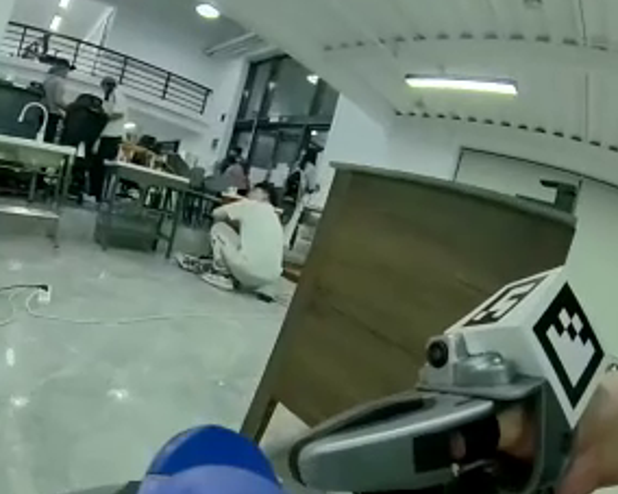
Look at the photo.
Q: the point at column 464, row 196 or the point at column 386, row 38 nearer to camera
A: The point at column 464, row 196
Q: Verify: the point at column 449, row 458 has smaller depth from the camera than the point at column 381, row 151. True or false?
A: True
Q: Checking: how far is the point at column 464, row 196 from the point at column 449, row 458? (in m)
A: 0.53 m
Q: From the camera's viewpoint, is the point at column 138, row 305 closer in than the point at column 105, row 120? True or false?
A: True
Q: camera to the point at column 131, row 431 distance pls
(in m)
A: 0.65 m
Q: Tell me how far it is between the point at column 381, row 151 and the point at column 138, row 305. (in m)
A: 4.89 m
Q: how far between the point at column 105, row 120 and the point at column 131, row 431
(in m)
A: 3.41 m
